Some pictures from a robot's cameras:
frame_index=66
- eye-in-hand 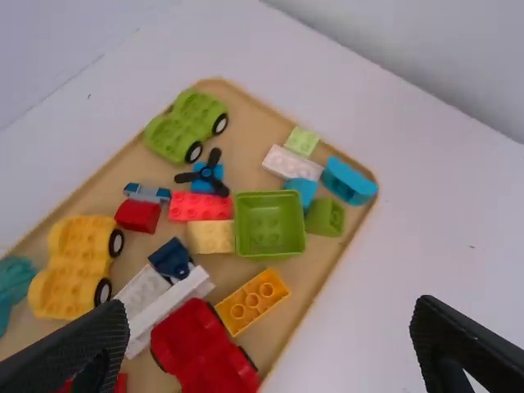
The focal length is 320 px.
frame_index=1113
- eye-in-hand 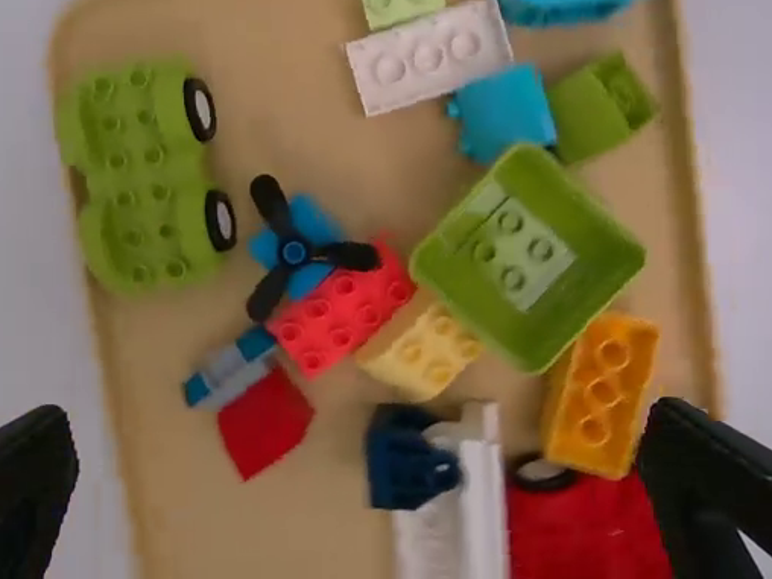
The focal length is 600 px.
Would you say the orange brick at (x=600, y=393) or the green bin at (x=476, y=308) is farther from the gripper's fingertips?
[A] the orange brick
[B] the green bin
A
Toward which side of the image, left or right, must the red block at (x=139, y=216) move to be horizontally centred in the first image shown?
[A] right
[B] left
A
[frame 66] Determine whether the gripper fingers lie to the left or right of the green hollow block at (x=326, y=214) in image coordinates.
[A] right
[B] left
B
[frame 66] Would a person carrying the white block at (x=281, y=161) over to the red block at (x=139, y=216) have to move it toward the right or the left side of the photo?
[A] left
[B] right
A
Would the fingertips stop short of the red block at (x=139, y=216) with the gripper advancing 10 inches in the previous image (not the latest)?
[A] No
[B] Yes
A
